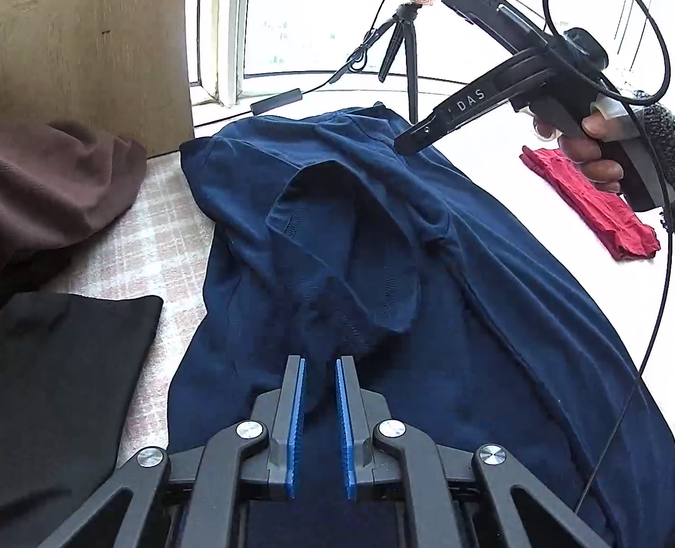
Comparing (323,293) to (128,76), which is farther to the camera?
(128,76)

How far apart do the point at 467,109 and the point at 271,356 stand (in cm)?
17.5

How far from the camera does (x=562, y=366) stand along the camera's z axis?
0.167 m

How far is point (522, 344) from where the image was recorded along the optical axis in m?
0.176

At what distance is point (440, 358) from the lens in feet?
0.567

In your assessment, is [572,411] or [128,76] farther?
[128,76]

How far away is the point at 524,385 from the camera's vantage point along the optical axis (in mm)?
165

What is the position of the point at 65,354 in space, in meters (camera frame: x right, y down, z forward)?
(-0.141, 0.042, 0.122)

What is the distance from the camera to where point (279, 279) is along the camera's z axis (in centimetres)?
16.9

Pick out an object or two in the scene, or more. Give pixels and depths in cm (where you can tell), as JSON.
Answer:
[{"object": "wooden panel", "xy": [87, 26]}, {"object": "red cloth", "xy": [591, 206]}, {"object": "navy shirt", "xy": [459, 302], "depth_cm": 19.5}, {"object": "folded black garment", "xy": [24, 387]}]

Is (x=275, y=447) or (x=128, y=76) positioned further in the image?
(x=128, y=76)

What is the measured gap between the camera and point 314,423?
0.140 meters

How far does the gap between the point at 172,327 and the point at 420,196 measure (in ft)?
0.602

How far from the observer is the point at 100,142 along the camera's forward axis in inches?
7.72

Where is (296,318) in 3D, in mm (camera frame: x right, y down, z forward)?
(-20, 22, 158)

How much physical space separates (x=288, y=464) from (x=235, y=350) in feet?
0.304

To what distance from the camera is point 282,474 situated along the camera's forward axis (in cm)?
6.5

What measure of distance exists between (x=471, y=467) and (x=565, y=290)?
188 mm
